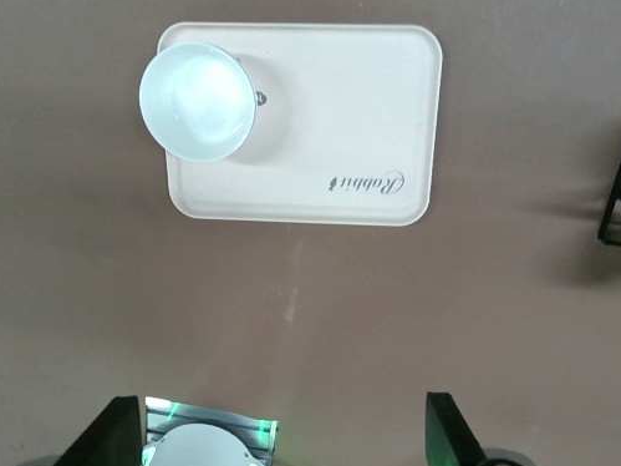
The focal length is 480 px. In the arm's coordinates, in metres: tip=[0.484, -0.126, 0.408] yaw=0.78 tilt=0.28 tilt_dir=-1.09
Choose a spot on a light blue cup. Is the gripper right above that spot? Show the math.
Light blue cup: at (197, 96)
Going straight down, the gripper lands at: (337, 147)
Offset right in the picture: about -0.152 m
Offset up in the picture: about 0.060 m
Picture right, in the arm's axes = (cos(yaw), sin(yaw)) = (cos(0.78), sin(0.78)) = (0.711, 0.703)
Picture up, in the arm's axes = (-sin(yaw), cos(yaw)) = (-0.703, 0.711)
Move = offset right * picture right + offset up * picture up = -0.152 * (0.711, 0.703) + 0.060 * (-0.703, 0.711) = (-0.150, -0.064) m
Goal = tip + move = (0.484, -0.126) + (-0.150, -0.064) = (0.334, -0.190) m
Distance to move = sqrt((-0.150)^2 + (-0.064)^2) = 0.163 m
Lined up (within 0.02 m)? 0.163 >= 0.02, so no
